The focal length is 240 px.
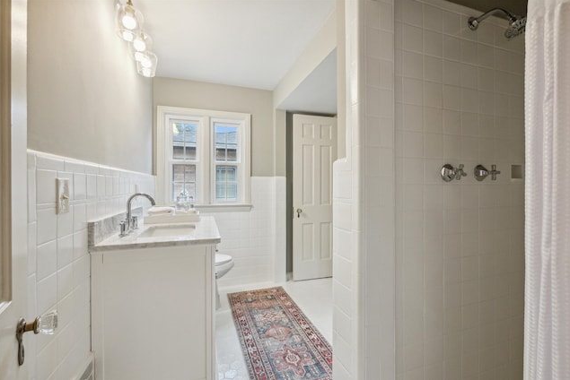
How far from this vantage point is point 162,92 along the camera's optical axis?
113 inches

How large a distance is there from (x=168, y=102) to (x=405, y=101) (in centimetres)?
271

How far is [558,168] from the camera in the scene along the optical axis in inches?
19.8

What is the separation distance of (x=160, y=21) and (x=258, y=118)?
1.49 m

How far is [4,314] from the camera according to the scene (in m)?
0.48

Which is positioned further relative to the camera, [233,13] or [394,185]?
[233,13]

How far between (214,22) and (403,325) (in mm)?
2380

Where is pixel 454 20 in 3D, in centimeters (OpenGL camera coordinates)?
(83, 84, -119)

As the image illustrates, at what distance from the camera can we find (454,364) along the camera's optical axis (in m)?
1.18

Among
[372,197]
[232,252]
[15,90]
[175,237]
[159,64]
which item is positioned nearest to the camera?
[15,90]

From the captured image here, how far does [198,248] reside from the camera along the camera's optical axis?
1301 millimetres

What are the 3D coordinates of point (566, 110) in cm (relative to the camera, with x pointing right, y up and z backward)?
(58, 16, -50)

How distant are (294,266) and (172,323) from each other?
6.70 feet

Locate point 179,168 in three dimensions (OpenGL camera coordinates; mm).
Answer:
(-1324, 274, -3009)

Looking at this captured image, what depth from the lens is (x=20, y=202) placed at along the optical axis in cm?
54

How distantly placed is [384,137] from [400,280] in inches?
25.5

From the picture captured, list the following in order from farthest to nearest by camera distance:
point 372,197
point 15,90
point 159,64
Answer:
point 159,64 > point 372,197 > point 15,90

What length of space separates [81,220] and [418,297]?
5.18ft

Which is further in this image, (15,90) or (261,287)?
(261,287)

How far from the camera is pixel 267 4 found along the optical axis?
171 cm

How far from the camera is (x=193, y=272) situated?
1294 millimetres

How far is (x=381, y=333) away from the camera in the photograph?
1024 millimetres

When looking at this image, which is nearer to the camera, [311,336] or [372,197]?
[372,197]
